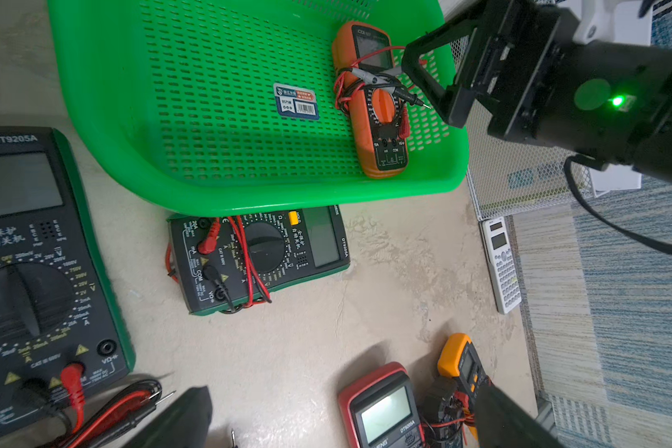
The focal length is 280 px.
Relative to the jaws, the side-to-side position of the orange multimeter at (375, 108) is 0.038 m to the right.
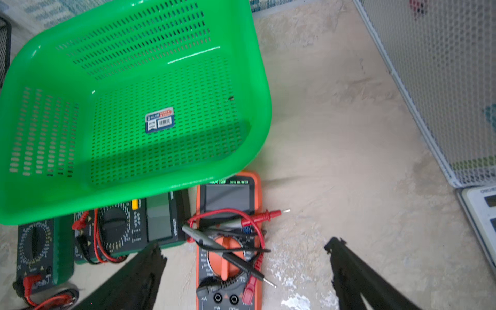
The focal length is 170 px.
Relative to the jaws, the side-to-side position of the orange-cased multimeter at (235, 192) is 0.013 m to the left.
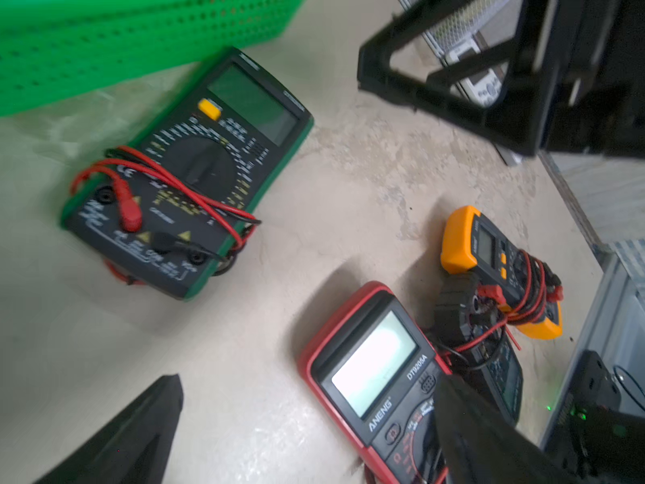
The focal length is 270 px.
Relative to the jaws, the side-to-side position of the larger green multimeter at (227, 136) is 0.056 m to the left.
